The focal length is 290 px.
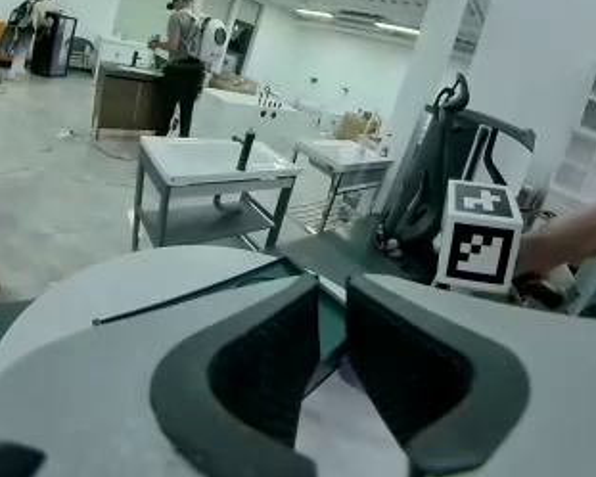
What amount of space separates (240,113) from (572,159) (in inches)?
148.51

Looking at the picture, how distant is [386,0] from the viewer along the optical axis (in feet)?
10.90

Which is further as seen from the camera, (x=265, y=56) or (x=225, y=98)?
(x=265, y=56)

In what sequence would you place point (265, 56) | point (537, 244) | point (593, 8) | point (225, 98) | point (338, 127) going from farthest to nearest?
point (338, 127)
point (265, 56)
point (225, 98)
point (593, 8)
point (537, 244)

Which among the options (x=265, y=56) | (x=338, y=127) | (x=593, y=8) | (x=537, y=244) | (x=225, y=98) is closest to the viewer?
(x=537, y=244)

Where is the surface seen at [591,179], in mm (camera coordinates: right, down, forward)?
(2441, -286, 1722)

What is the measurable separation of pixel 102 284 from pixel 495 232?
0.45 meters

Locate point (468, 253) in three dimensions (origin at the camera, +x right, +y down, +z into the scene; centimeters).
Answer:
(14.3, 2.1, 23.1)

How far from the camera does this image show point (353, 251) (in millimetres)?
1912

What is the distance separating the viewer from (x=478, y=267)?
23.0 centimetres

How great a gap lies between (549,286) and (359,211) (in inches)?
91.56

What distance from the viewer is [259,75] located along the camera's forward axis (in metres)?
4.34

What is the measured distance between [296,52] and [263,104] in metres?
1.38

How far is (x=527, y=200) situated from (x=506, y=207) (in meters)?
2.27

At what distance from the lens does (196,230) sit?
137.9 centimetres

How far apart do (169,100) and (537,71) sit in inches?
145.22

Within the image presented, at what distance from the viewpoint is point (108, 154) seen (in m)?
2.46

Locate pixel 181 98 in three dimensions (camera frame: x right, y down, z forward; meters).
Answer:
(-1.250, -1.354, 2.667)

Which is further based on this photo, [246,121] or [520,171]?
[246,121]

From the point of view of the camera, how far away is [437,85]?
1.89m

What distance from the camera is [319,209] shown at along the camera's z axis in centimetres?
234.0

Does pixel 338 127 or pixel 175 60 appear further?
pixel 338 127

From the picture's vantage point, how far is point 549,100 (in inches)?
71.76
